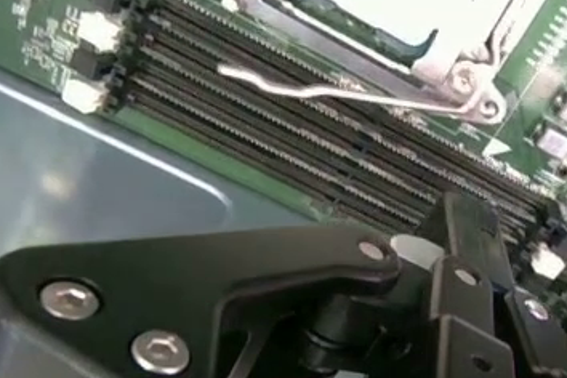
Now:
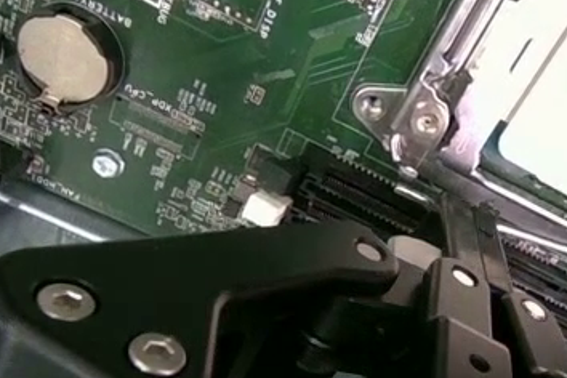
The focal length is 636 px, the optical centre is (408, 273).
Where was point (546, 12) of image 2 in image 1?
out of view
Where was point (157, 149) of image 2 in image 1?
out of view
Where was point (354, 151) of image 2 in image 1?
out of view
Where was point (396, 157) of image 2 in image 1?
out of view
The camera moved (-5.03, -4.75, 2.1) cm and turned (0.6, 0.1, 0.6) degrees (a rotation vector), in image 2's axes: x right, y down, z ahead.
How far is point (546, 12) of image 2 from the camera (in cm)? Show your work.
Same point in image 1: out of view, so can't triangulate
Estimated depth: about 13.0 cm
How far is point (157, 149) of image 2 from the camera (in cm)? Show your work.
Same point in image 1: out of view, so can't triangulate
Estimated depth: about 15.9 cm
